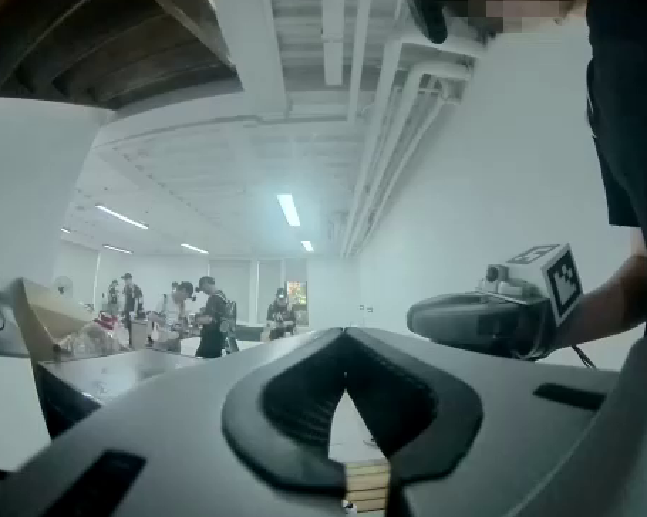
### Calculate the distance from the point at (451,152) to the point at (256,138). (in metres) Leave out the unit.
1.71

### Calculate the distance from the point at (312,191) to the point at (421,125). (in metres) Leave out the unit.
1.90

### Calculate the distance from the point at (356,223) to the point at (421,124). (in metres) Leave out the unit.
2.20

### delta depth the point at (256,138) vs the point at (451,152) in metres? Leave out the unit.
0.64

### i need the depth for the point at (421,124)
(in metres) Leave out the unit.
1.21

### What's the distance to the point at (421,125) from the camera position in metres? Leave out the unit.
1.21

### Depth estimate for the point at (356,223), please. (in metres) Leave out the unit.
3.38

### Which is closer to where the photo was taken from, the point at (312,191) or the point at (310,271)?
point at (312,191)

